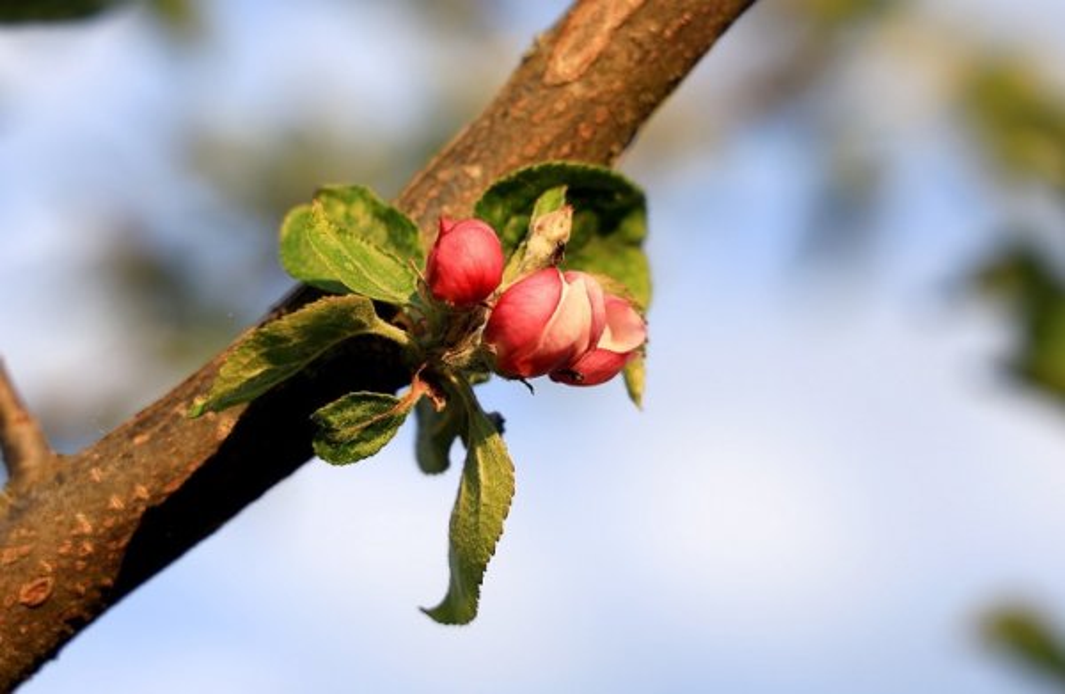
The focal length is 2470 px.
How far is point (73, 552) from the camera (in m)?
0.33
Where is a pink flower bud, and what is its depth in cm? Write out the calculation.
Position in the image: (545, 322)
Edge pixels: (496, 355), (600, 288)
Span in pixels = √((600 − 496)² + (355 − 288)²) = 124 px
True span ≈ 1.5 cm
Depth = focal length × true span / span in pixels = 2470 × 1.5 / 124 = 29.9 cm
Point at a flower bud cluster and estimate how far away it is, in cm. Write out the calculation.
Position in the image: (535, 311)
Edge pixels: (430, 252), (627, 362)
Span in pixels = √((627 − 430)² + (362 − 252)²) = 226 px
True span ≈ 2.7 cm
Depth = focal length × true span / span in pixels = 2470 × 2.7 / 226 = 29.5 cm
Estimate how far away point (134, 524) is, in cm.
32.5
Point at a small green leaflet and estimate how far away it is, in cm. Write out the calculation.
Position in the image: (476, 513)
Edge pixels: (460, 623), (467, 384)
Span in pixels = √((467 − 460)² + (623 − 384)²) = 239 px
True span ≈ 3.0 cm
Depth = focal length × true span / span in pixels = 2470 × 3.0 / 239 = 31.0 cm
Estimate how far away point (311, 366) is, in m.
0.32
